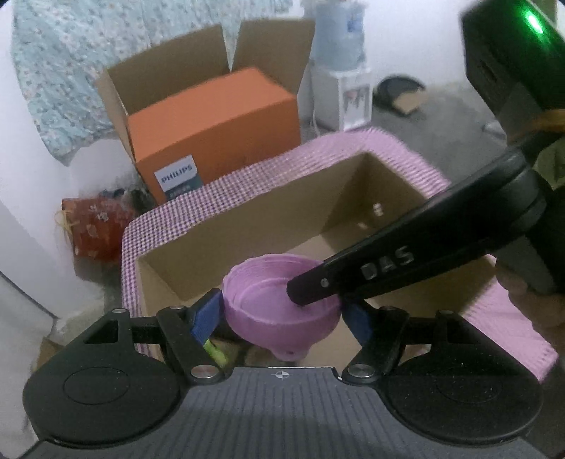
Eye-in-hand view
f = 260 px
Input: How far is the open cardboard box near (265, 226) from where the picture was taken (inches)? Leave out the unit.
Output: 12.3
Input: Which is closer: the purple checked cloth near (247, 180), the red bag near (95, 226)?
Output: purple checked cloth
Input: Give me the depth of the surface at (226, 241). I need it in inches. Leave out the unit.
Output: 11.7
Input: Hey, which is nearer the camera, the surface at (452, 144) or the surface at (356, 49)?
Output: surface at (356, 49)
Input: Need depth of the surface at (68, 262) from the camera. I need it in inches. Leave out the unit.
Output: 29.4
